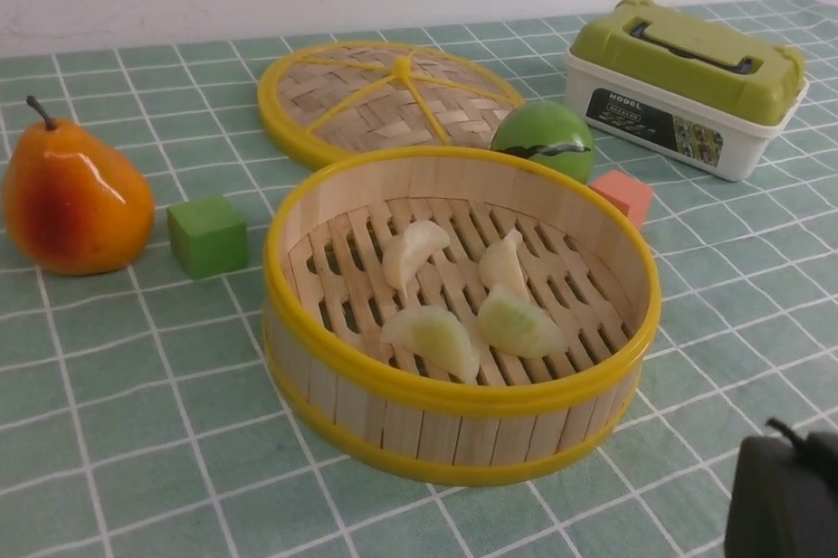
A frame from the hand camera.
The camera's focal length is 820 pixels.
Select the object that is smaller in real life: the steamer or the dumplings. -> The dumplings.
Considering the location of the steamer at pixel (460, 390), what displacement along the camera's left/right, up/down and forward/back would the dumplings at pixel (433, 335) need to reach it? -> Right: 1.5 centimetres, down: 2.3 centimetres and back: 5.3 centimetres.
